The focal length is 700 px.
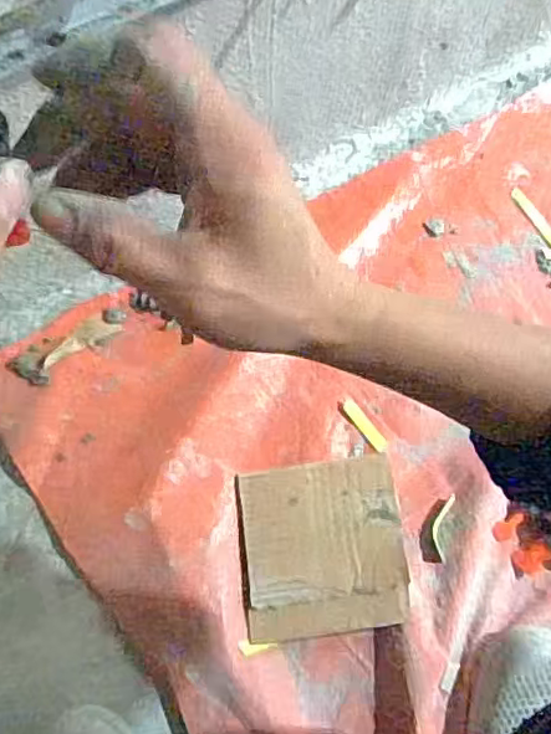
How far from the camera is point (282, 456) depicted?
686 millimetres

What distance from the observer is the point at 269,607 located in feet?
2.116

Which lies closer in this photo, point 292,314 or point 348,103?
point 292,314

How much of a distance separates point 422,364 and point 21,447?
0.525 meters

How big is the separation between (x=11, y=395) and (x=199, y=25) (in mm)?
399

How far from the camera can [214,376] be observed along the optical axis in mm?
698

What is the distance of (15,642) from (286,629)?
9.59 inches

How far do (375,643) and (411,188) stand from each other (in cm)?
46.5

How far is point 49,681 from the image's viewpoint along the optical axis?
0.659 m

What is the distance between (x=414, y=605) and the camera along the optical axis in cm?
62.4

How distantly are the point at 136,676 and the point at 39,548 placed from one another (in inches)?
5.79

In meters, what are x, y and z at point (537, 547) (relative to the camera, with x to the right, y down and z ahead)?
(0.251, 0.171, 0.658)

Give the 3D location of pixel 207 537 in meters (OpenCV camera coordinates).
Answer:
(-0.060, 0.154, 0.658)

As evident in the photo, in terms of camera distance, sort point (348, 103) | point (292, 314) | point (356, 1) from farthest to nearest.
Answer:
1. point (348, 103)
2. point (356, 1)
3. point (292, 314)

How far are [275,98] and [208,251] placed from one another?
0.437 metres

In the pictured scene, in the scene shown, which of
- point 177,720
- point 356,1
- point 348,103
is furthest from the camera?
point 348,103

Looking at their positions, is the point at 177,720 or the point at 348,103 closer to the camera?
the point at 177,720

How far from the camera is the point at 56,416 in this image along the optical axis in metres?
0.701

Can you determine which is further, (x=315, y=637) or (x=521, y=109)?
(x=521, y=109)

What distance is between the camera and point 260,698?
2.069 ft

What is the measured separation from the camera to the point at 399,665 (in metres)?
0.619

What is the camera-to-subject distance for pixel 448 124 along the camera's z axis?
78.6 cm

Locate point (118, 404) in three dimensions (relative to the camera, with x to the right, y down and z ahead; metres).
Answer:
(-0.150, 0.035, 0.700)
